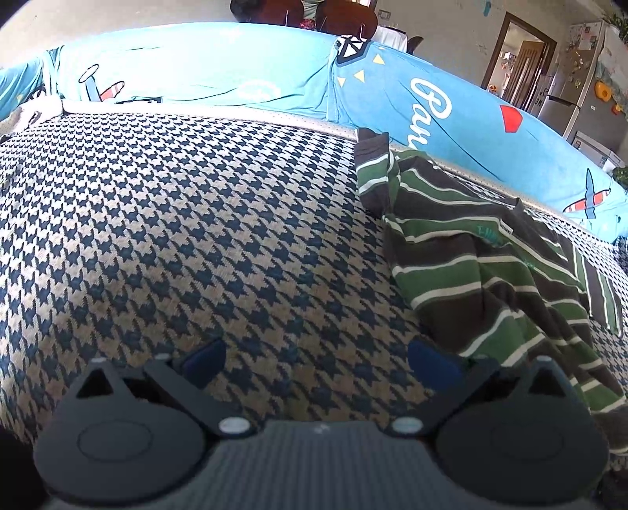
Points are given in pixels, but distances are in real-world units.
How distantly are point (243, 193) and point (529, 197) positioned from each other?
54.0cm

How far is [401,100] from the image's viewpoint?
1.372 feet

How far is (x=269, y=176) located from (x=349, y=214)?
0.320ft

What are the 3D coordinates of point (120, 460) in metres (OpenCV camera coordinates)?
(-0.041, 0.039, 0.040)

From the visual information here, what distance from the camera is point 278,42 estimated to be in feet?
1.240

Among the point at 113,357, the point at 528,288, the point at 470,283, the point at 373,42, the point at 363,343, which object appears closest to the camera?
the point at 113,357

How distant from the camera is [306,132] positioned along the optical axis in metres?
0.415

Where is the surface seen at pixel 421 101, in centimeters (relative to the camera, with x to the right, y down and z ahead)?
(17.1, -28.6, 41.5)

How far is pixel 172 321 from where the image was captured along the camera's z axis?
0.552ft

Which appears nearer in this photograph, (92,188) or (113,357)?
(113,357)

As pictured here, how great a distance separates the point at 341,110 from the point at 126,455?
1.642ft

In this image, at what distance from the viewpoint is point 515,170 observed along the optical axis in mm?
456

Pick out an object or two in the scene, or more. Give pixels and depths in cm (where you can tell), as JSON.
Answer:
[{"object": "blue padded surround", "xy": [236, 79], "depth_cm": 40.6}, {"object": "houndstooth cover", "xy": [177, 235], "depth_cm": 22.2}, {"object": "fridge", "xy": [569, 106]}]

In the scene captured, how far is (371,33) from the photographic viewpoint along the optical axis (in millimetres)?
1219

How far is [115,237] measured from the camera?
20.5 cm

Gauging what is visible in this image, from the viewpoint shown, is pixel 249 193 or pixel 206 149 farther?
pixel 206 149

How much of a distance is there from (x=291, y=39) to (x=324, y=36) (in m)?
0.055

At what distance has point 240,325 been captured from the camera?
178 millimetres
